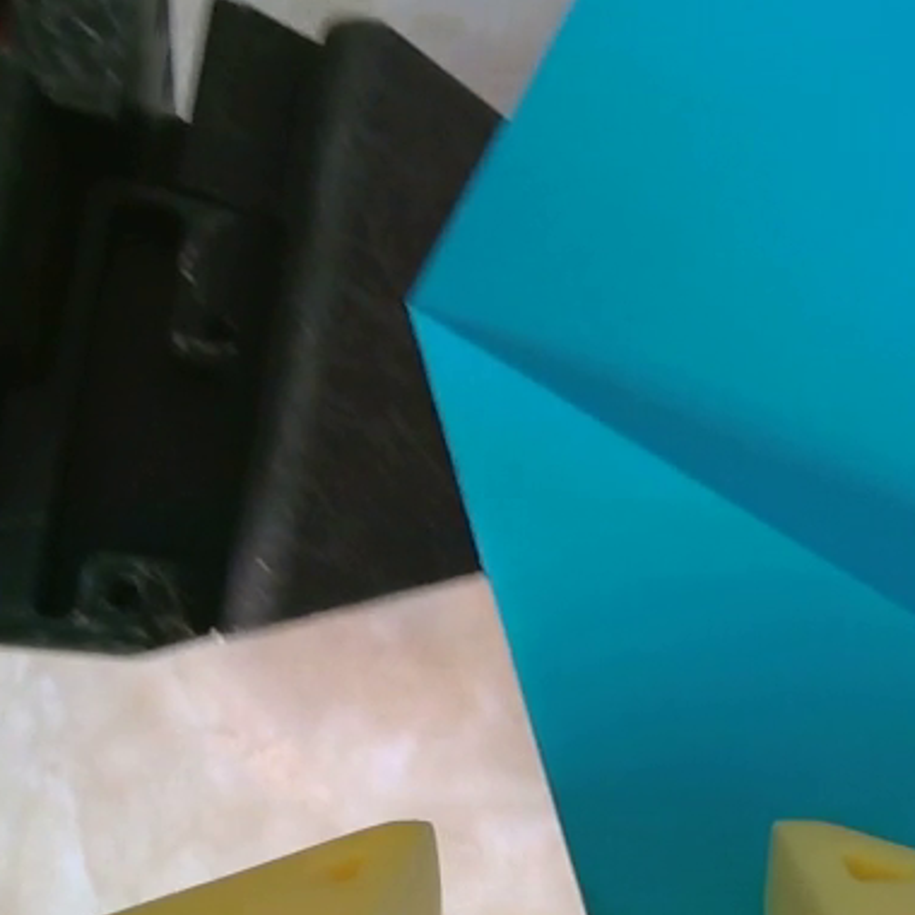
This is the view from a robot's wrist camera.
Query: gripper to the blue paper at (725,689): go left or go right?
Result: Right
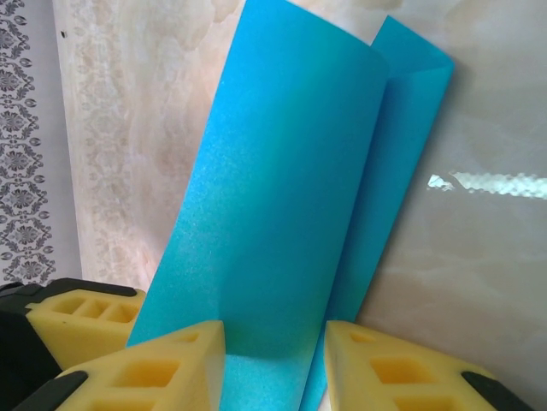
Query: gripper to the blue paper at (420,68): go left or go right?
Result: Right
